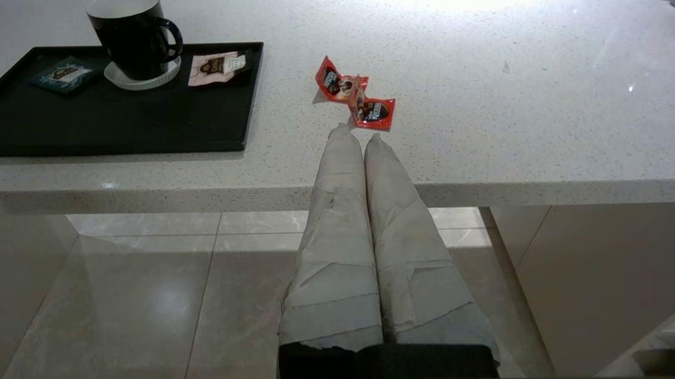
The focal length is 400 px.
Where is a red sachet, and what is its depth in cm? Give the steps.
Pixel: (371, 110)
Edges: (348, 105), (393, 112)
Size in pixels = √((393 − 348)² + (112 − 105)²) = 46 px
Physical size ≈ 5.7 cm
Distance from the camera = focal length × physical size ÷ size in pixels = 400 × 5.7 ÷ 46 = 49.6 cm
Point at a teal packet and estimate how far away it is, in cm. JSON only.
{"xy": [69, 75], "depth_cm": 55.3}
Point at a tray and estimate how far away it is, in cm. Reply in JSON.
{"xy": [24, 121], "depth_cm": 48.0}
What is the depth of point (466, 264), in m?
1.421
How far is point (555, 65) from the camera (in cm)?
56.5
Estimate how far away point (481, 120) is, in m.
0.478
